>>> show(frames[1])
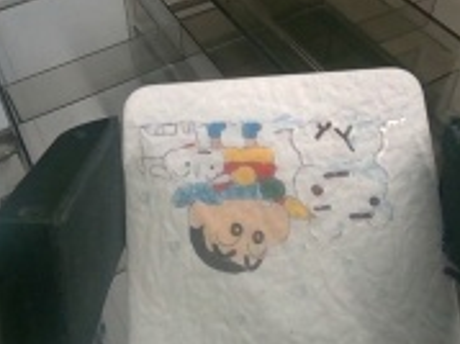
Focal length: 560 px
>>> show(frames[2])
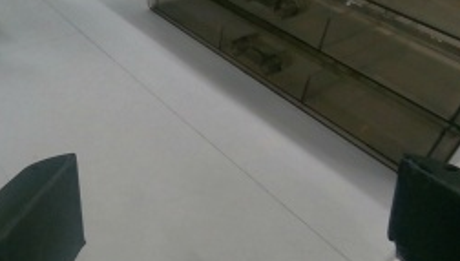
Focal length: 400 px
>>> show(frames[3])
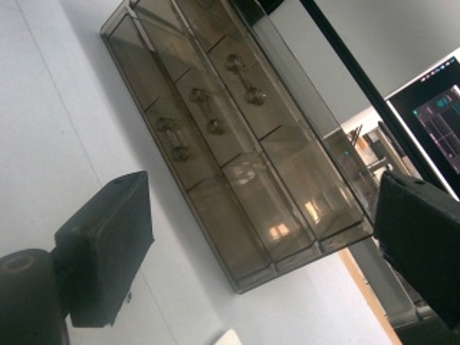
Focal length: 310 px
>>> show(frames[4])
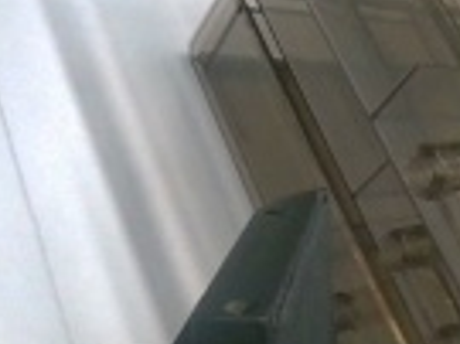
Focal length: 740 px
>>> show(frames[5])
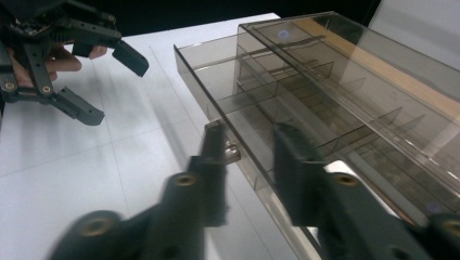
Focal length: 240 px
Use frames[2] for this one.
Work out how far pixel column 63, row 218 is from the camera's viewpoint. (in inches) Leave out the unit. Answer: 3.2
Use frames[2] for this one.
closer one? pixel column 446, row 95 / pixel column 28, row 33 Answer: pixel column 446, row 95
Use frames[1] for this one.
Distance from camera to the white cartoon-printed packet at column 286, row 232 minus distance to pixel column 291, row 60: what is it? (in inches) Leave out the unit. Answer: -2.8
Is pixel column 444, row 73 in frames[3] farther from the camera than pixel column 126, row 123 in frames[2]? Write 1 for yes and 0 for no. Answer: 1
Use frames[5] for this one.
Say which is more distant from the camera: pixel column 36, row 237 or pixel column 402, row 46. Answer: pixel column 402, row 46
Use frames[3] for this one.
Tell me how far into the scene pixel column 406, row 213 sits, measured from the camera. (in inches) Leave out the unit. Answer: 3.2
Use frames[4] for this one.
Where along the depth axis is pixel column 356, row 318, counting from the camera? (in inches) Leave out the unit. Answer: 7.4
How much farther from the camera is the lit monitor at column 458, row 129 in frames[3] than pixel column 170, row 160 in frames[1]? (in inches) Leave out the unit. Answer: 57.0
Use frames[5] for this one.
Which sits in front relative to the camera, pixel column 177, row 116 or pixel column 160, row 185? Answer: pixel column 160, row 185
